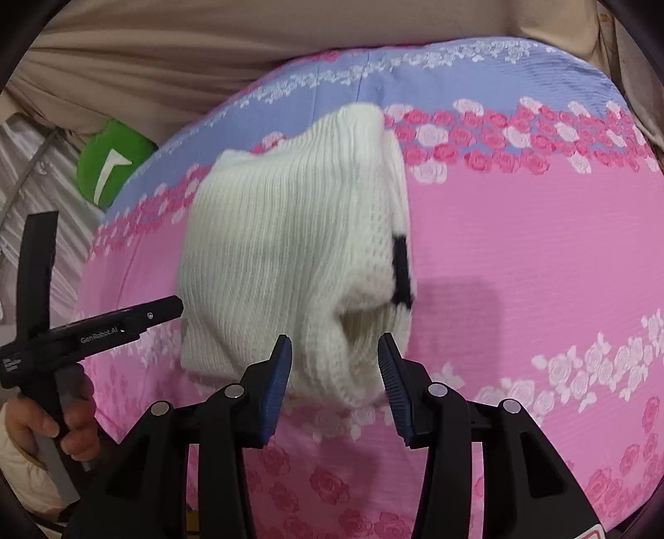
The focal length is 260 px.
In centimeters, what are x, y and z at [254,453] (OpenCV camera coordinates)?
(-7.8, 17.0, 20.1)

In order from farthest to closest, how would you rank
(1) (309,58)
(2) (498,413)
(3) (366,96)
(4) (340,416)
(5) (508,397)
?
(1) (309,58) > (3) (366,96) > (4) (340,416) > (5) (508,397) > (2) (498,413)

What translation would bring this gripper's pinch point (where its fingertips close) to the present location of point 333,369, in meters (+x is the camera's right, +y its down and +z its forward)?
(-0.002, 0.017, 0.018)

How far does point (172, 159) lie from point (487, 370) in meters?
0.666

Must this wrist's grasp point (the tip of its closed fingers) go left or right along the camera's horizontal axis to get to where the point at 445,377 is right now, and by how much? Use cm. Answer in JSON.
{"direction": "right", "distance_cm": 8.2}

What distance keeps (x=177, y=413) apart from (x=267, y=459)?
0.594ft

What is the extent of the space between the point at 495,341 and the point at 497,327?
0.43 inches

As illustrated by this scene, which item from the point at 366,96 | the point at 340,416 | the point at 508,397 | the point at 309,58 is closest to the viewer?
the point at 508,397

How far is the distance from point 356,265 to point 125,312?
15.1 cm

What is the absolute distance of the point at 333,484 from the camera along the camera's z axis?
0.169 meters

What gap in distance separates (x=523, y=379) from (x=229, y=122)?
22.55 inches

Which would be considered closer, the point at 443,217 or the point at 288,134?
the point at 443,217

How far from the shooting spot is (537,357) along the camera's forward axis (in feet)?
0.482

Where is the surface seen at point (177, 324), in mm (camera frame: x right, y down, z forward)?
(-204, 58, 289)

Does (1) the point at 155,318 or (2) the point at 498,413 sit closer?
(2) the point at 498,413

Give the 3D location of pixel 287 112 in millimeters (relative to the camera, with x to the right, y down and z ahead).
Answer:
(-76, -270, 352)

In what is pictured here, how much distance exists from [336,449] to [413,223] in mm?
207

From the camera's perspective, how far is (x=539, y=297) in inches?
6.32

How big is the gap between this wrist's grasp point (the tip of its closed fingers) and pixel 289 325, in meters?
0.057

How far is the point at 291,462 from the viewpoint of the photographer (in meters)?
0.187

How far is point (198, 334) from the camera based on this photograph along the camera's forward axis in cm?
21.4

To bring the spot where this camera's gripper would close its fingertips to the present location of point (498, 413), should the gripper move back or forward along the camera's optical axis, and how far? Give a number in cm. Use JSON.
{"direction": "back", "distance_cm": 6.7}

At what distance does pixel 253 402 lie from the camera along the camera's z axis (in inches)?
2.88

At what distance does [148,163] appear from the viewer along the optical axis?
20.38 inches

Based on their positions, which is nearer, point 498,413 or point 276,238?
point 498,413

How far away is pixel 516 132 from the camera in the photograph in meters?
0.208

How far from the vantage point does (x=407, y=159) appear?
0.244 meters
